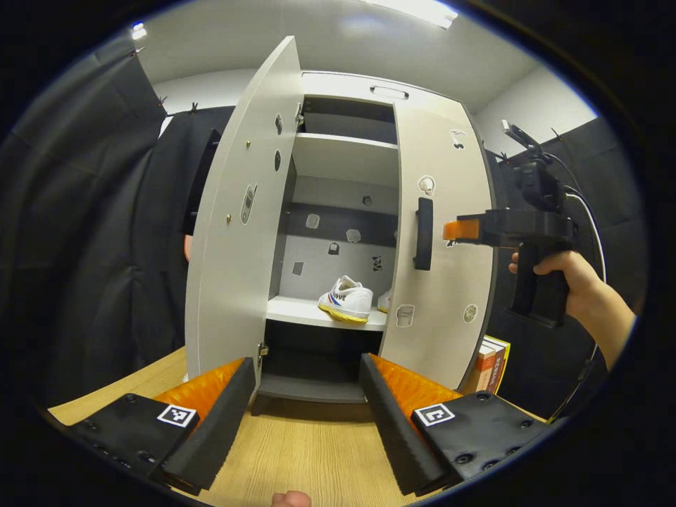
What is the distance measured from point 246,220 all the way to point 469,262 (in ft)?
1.350

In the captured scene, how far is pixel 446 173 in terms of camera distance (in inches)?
17.20

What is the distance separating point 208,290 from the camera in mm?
160

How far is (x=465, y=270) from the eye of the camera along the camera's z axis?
402 mm

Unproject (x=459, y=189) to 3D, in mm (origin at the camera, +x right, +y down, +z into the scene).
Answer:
(276, -162, 434)

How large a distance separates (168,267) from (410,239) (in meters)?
0.933

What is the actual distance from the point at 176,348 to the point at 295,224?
2.885 ft

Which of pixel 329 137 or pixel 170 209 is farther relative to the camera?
pixel 170 209

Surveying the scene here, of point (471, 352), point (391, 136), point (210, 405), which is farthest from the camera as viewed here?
point (391, 136)

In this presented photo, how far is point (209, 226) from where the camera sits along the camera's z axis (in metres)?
0.151

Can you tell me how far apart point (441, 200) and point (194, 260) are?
1.481 feet

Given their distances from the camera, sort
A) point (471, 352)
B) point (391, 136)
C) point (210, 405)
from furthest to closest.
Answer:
point (391, 136)
point (471, 352)
point (210, 405)

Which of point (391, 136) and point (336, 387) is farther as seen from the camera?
point (391, 136)

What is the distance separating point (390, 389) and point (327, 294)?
15.57 inches

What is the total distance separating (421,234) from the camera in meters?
0.383

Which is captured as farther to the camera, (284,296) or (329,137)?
(284,296)

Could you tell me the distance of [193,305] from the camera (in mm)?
142

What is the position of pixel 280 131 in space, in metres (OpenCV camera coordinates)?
(-0.086, -0.229, 0.311)

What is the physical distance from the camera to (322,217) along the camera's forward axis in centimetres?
68.7

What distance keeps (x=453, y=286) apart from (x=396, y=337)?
0.524 feet

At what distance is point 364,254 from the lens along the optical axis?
0.703 metres

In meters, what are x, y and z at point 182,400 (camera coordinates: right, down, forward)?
(-0.070, 0.080, 0.065)

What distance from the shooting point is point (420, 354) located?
380 mm
